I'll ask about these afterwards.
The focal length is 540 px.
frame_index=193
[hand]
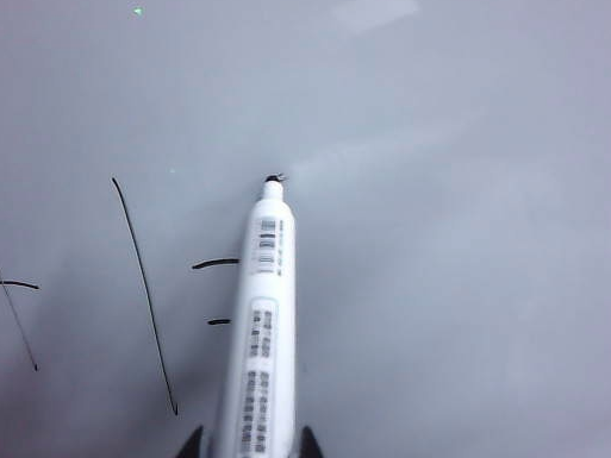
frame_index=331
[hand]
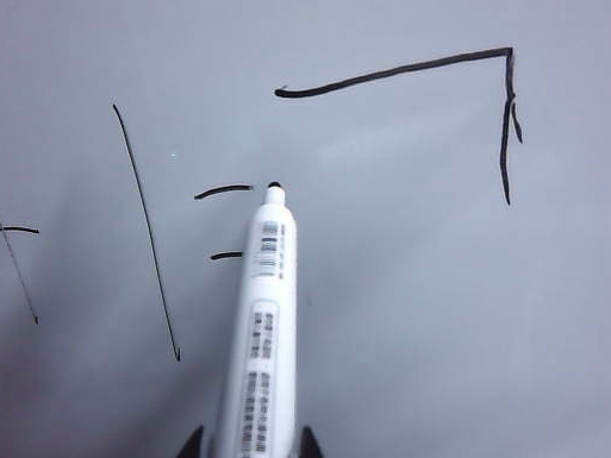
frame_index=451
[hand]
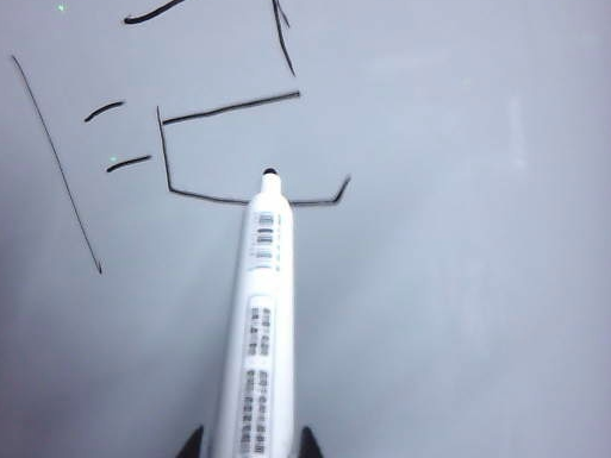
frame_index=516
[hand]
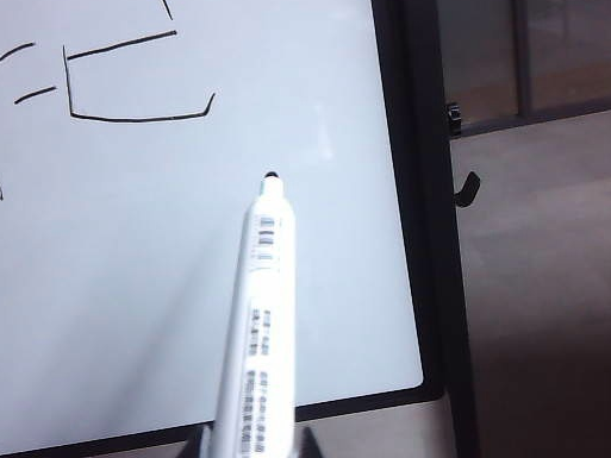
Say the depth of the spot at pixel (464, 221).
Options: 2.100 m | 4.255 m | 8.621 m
2.100 m

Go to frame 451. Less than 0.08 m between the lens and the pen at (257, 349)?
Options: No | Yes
No

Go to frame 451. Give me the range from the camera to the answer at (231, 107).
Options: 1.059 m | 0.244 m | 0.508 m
0.244 m

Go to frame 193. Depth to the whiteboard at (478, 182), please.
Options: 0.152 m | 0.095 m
0.152 m

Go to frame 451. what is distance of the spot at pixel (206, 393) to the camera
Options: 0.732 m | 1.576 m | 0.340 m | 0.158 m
0.340 m

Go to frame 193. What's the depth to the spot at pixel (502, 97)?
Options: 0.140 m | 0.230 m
0.140 m

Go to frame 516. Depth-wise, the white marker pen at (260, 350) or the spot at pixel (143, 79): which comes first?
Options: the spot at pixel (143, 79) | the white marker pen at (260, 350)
the white marker pen at (260, 350)

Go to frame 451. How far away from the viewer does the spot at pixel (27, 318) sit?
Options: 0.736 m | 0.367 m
0.367 m

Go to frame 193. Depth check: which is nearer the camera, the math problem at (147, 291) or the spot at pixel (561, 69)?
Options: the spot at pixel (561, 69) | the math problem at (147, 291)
the spot at pixel (561, 69)

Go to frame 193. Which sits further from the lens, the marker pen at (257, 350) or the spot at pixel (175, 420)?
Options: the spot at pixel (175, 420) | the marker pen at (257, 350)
the spot at pixel (175, 420)

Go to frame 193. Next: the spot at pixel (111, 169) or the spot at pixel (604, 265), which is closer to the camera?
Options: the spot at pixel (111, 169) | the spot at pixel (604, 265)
the spot at pixel (604, 265)

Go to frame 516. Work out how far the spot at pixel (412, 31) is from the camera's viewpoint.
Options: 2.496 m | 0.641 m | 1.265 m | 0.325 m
0.325 m

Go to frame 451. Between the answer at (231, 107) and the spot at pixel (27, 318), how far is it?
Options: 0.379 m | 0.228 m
0.228 m

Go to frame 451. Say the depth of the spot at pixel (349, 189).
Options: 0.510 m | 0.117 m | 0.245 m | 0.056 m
0.245 m

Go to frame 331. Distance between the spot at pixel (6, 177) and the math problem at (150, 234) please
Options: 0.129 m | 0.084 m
0.084 m

